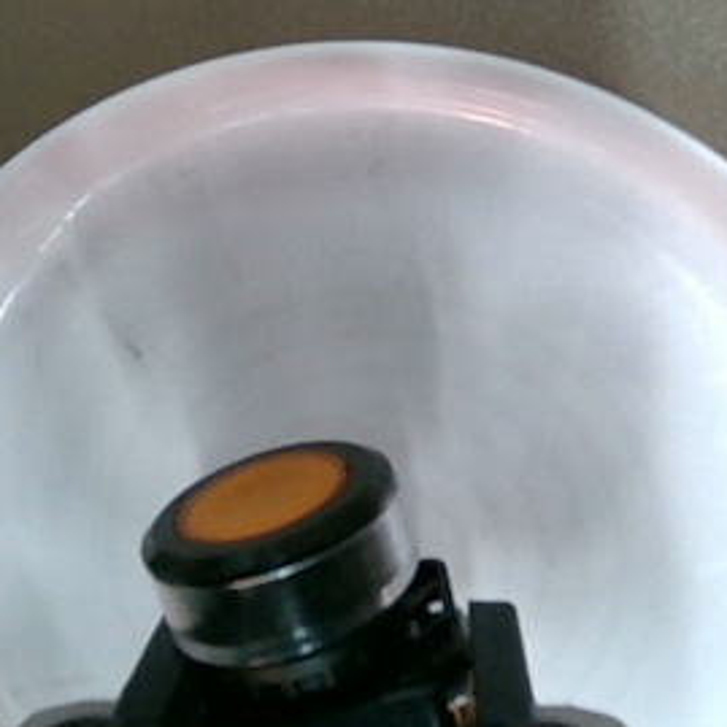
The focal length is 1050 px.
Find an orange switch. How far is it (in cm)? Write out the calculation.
Pixel: (277, 552)
Edge pixels: (165, 615), (392, 502)
Span in pixels = √((392 − 165)² + (615 − 502)²) = 254 px
Real span ≈ 3.2 cm
Distance = focal length × real span ÷ span in pixels = 1050 × 3.2 ÷ 254 = 13.2 cm
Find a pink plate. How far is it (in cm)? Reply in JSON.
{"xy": [628, 336], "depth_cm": 17.6}
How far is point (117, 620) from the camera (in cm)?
19.4
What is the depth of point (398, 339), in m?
0.180
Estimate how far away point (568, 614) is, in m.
0.189
